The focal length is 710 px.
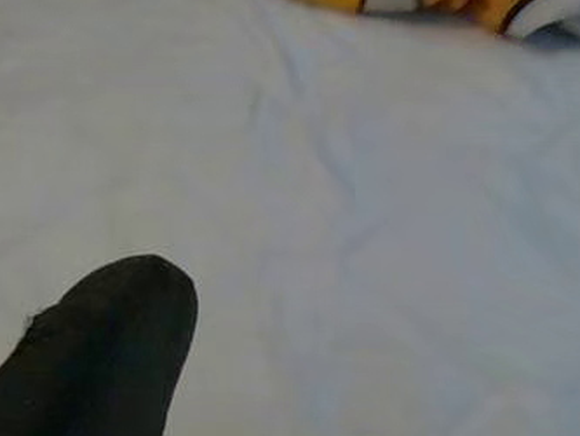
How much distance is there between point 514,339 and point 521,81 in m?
0.168

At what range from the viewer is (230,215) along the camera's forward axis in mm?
368

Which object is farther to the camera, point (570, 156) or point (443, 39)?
point (443, 39)

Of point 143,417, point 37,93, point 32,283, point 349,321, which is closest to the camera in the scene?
point 143,417

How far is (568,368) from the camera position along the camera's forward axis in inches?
10.68

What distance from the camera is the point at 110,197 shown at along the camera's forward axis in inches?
15.67

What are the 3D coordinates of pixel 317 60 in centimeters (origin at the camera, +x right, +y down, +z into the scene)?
(1.9, -9.9, 44.9)

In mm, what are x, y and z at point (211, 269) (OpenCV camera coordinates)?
(-37, 25, 346)

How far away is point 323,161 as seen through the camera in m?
0.381

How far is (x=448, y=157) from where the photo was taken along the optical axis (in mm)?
361

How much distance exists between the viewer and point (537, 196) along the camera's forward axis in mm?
330

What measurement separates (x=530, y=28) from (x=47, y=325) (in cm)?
37.8

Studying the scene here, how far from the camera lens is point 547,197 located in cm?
32.7

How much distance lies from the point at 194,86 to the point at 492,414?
28.4 centimetres

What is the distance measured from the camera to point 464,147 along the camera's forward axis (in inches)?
14.32

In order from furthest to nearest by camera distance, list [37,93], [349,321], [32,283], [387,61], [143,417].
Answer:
[37,93], [387,61], [32,283], [349,321], [143,417]

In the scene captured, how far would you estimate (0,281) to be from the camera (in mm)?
372

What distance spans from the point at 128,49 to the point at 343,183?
0.222 meters

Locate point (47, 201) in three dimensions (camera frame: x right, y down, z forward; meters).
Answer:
(-0.132, -0.009, 0.407)

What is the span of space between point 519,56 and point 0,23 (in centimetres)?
40.0

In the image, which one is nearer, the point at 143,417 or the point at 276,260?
the point at 143,417

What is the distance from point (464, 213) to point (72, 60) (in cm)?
31.4

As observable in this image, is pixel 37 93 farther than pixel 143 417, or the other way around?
pixel 37 93
